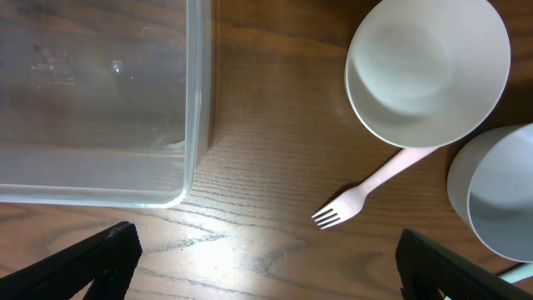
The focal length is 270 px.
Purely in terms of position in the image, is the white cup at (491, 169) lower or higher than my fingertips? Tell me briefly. The white cup at (491, 169) is higher in the image.
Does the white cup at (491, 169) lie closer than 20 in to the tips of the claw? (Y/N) Y
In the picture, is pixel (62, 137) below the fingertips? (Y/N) N.
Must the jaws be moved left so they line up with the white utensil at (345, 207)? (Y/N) N
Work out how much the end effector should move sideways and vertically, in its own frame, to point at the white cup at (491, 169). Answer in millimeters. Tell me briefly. It's 219 mm right and 54 mm down.
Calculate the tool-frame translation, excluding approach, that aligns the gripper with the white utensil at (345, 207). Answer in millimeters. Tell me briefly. It's 77 mm right and 87 mm down.
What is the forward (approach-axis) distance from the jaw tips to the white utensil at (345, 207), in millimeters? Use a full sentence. For the fingertips to be even with the white utensil at (345, 207), the arm must advance 142 mm.
